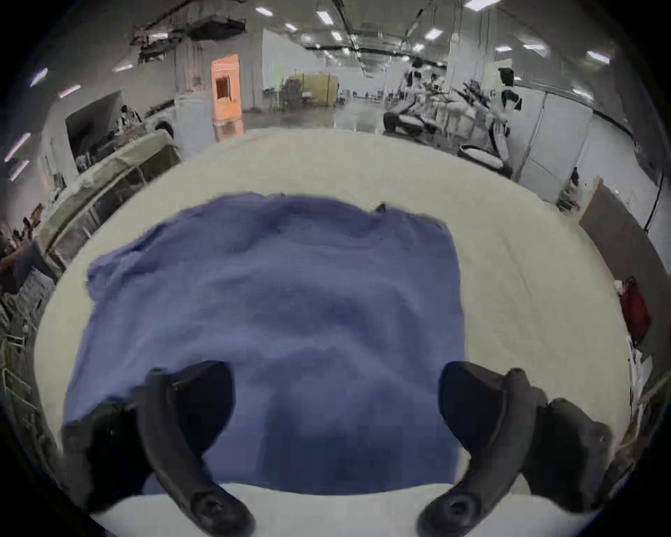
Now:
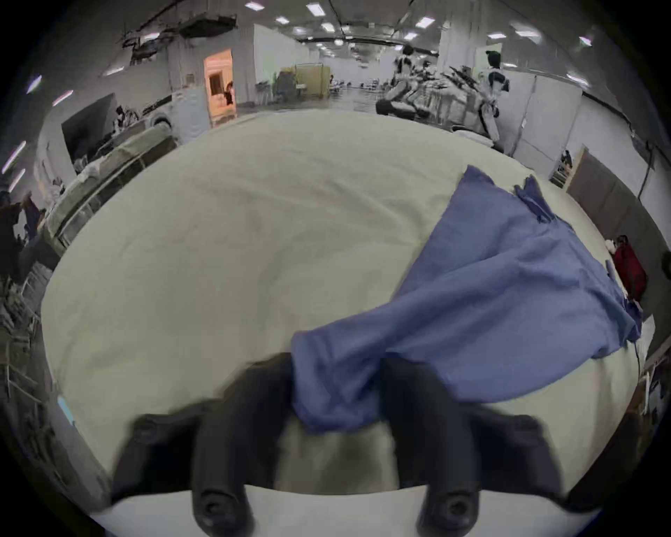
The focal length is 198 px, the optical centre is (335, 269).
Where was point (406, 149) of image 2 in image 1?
[449, 210]
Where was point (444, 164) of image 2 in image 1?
[491, 237]
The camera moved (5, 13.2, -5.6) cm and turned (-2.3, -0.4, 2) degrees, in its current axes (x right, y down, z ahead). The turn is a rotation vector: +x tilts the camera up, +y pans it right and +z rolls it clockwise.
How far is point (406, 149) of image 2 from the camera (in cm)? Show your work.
Match in image 1: (449, 210)
Lens distortion: too large to triangulate
Estimated depth ~ 35.5 cm
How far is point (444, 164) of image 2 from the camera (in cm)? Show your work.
Match in image 1: (491, 237)
Lens distortion: too large to triangulate
Estimated depth ~ 31.9 cm
